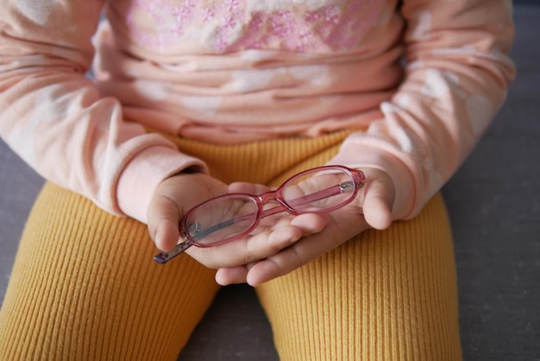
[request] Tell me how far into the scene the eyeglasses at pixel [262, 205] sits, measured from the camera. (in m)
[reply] Approx. 0.504 m.
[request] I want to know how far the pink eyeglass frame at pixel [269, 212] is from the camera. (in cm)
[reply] Approx. 50.3 cm.
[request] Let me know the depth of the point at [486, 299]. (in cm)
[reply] Approx. 58.8 cm.
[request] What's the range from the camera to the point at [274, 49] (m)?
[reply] Approx. 0.559 m.
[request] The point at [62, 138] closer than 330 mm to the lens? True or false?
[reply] False.
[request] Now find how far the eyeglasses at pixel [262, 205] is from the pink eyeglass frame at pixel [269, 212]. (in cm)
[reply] Approx. 0.6 cm.
